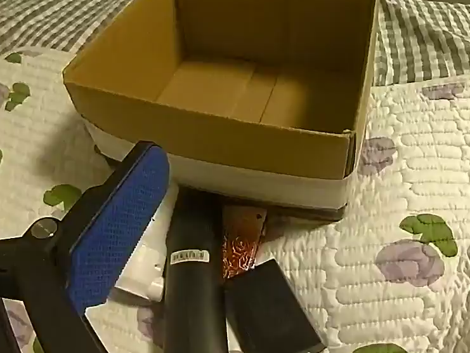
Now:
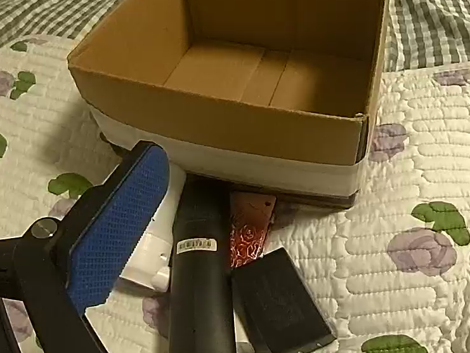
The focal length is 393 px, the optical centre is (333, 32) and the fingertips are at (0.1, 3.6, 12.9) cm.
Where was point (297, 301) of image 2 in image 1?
[288, 311]
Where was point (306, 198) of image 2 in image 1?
[297, 211]
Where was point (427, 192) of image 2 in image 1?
[415, 205]
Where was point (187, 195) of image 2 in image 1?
[180, 208]
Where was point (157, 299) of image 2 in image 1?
[152, 309]
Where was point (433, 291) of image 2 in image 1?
[421, 301]
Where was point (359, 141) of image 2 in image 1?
[347, 157]
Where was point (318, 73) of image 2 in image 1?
[308, 87]
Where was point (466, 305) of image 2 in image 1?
[454, 315]
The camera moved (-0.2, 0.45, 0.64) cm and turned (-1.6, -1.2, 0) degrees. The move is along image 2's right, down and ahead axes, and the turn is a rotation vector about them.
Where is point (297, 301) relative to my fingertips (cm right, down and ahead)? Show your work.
Match in image 1: (288, 311)
Lens distortion: too large to triangulate
Depth by eye ≈ 18.2 cm
Right of the camera ≈ -2.0 cm
Down from the camera ≈ 15.1 cm
Offset = (right, down, depth) − fingertips = (-2.0, 15.1, 18.2) − (0.1, 3.6, 12.9) = (-2.1, 11.5, 5.3) cm
Between the fingers? no
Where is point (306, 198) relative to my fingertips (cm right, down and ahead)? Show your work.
Match in image 1: (297, 211)
Lens distortion: too large to triangulate
Depth by eye ≈ 26.7 cm
Right of the camera ≈ -2.0 cm
Down from the camera ≈ 12.1 cm
Offset = (right, down, depth) − fingertips = (-2.0, 12.1, 26.7) − (0.1, 3.6, 12.9) = (-2.1, 8.5, 13.8) cm
Between the fingers? no
